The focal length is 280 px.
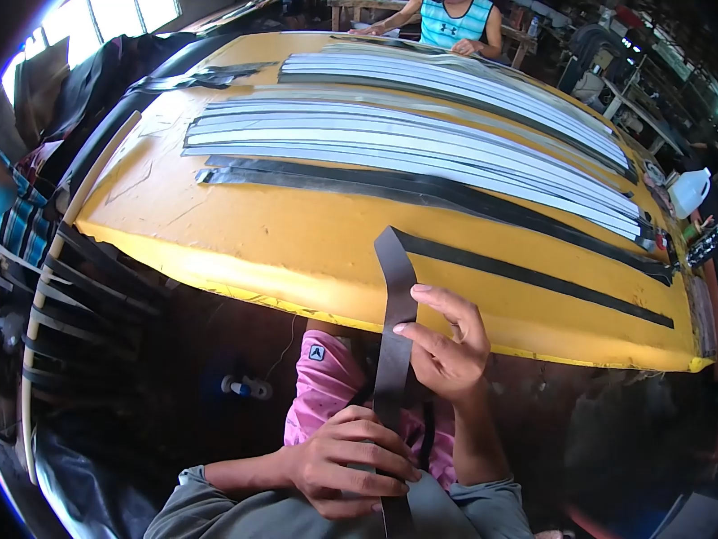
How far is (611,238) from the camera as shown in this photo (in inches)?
17.63

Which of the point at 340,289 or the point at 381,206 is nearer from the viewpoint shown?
the point at 340,289

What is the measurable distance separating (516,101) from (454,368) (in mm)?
750

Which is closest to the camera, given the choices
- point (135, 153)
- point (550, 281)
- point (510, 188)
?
point (550, 281)

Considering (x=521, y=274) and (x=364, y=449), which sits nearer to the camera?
(x=364, y=449)

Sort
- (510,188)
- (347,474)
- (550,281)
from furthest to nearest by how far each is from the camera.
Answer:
(510,188)
(550,281)
(347,474)

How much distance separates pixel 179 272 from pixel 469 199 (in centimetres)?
56.5

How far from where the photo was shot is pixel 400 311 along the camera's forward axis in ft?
0.818

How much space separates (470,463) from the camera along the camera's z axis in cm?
29.1

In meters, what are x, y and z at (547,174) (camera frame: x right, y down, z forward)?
(0.411, -0.218, 0.479)

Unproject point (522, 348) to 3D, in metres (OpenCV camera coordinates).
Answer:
(0.275, 0.130, 0.393)

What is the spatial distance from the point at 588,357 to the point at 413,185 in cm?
47.9

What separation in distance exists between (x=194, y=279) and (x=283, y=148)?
0.308 meters

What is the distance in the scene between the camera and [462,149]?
49.1 centimetres

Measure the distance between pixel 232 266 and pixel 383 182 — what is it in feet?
1.000

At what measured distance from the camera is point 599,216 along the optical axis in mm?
460

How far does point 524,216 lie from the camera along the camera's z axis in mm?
461

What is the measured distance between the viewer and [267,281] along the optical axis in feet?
1.409

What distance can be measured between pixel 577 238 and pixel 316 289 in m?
0.535

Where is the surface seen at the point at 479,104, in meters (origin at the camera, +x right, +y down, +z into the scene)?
(0.323, -0.461, 0.610)

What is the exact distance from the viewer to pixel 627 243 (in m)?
0.443

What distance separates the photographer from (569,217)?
0.464m

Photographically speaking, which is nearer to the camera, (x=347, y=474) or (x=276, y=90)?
(x=347, y=474)
